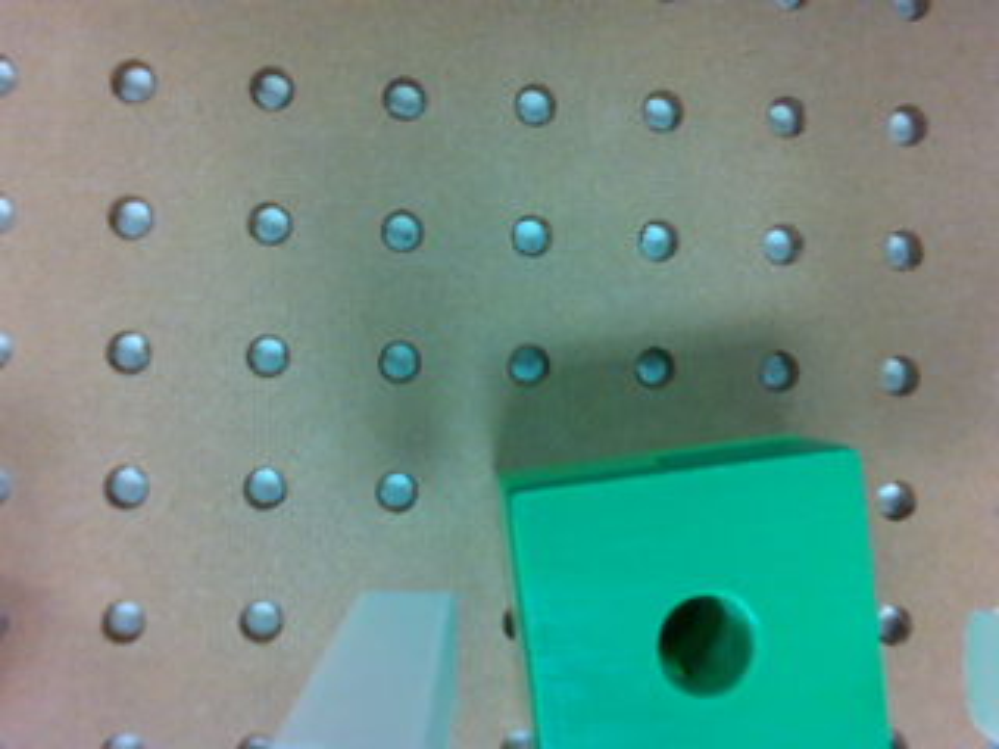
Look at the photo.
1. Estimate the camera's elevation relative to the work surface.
18.8 centimeters.
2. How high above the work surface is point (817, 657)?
3.2 centimeters.
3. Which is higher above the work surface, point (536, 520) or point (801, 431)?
Point (536, 520).
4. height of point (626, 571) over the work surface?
3.1 centimeters.
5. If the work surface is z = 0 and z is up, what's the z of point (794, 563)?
3.2 centimeters.
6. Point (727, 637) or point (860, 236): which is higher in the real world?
Point (727, 637).
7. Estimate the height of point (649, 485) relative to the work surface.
3.1 centimeters.
